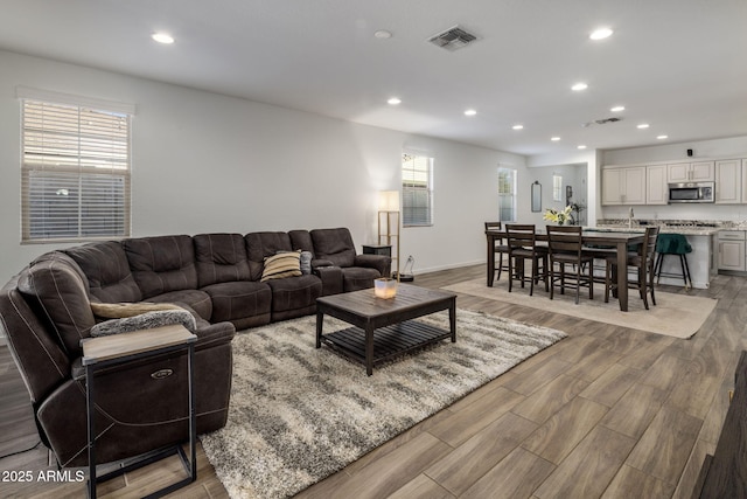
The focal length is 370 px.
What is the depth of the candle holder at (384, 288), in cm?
315.2
